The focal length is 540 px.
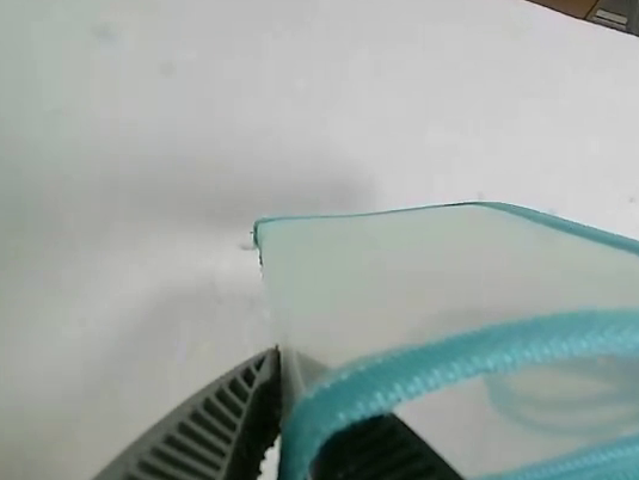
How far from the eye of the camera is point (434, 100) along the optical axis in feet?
1.387

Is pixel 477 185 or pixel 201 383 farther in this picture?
pixel 477 185

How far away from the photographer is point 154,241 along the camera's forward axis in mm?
362

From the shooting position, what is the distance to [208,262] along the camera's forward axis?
1.182 feet

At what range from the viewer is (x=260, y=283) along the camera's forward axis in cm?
35.8

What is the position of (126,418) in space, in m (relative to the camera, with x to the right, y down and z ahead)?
(-0.116, 0.107, 0.321)

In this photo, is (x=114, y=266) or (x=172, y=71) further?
(x=172, y=71)

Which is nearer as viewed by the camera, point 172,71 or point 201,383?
point 201,383

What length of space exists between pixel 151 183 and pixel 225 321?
11.3 cm

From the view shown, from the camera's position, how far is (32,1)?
42.4 cm

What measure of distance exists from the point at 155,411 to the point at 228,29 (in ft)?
0.957

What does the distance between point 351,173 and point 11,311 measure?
0.243 m

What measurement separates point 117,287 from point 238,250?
0.081 metres

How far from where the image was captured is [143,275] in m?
0.353

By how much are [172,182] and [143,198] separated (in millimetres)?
23

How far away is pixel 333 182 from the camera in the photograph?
0.390 metres

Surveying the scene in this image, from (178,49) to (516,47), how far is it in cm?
27.1

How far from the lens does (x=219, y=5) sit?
0.438 metres

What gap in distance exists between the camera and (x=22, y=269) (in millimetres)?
348

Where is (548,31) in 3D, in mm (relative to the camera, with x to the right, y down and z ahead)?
(190, -173, 457)

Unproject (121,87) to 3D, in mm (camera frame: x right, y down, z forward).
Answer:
(-148, -113, 403)
